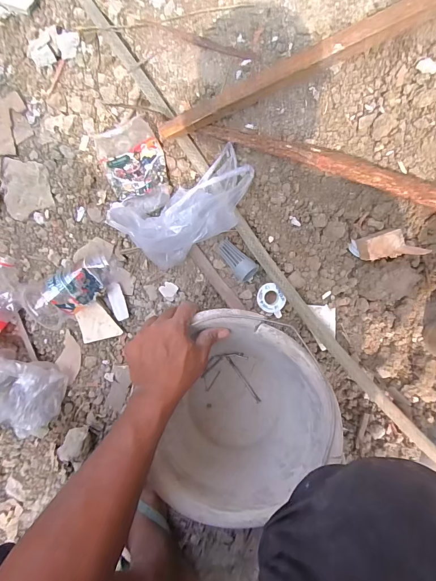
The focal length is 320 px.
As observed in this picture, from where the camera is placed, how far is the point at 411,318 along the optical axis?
0.603 meters

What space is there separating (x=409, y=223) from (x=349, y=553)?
0.517m

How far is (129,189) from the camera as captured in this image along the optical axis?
56.6 centimetres

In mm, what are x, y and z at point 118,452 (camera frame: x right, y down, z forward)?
(-100, 163, 325)

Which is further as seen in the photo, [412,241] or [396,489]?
[412,241]

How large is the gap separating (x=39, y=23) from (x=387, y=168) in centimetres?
63.2

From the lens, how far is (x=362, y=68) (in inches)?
18.65

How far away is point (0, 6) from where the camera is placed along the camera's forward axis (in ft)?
1.823

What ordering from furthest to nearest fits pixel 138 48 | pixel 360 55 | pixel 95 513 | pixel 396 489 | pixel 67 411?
pixel 67 411 → pixel 138 48 → pixel 360 55 → pixel 95 513 → pixel 396 489

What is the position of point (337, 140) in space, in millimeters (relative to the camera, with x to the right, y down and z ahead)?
(185, -233, 502)

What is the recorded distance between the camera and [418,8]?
395mm

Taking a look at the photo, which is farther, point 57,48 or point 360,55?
point 57,48

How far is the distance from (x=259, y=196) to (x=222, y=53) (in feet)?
0.752

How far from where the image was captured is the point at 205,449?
519mm

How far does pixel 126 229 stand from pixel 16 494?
60.7 cm

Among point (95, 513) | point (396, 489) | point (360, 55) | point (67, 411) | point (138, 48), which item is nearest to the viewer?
point (396, 489)

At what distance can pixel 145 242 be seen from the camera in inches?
19.21

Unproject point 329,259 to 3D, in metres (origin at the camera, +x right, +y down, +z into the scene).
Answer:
(0.192, -0.054, 0.558)

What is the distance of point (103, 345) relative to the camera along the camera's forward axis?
61.9 centimetres

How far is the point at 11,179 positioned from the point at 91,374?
1.275 feet

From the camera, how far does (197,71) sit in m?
0.526

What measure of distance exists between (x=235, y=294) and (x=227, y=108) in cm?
29.7

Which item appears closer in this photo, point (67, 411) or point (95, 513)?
point (95, 513)
